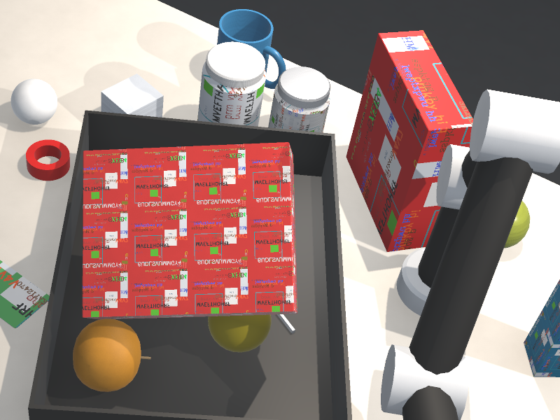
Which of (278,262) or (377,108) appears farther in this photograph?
(377,108)

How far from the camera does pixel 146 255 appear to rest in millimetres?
936

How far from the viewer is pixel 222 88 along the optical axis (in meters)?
1.155

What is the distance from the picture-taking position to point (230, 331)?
0.991 meters

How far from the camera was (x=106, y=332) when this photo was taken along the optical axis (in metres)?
0.945

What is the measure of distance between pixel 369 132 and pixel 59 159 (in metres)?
0.374

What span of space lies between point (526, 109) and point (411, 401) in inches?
11.05

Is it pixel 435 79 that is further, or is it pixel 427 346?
pixel 435 79

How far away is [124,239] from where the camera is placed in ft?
3.084

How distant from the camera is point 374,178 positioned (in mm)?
1173

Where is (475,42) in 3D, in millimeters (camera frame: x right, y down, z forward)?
(546, -468, 2704)

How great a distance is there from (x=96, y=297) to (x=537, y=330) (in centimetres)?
47.9

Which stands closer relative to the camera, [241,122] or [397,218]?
[397,218]

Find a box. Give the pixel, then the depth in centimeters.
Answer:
(405, 136), 106.9 centimeters

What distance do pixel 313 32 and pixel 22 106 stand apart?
154.9 centimetres

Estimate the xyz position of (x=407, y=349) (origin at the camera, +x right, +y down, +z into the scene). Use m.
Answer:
(0.120, 0.131, 0.907)

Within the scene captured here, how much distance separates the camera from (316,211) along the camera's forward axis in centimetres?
118.6

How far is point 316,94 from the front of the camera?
1.186 metres
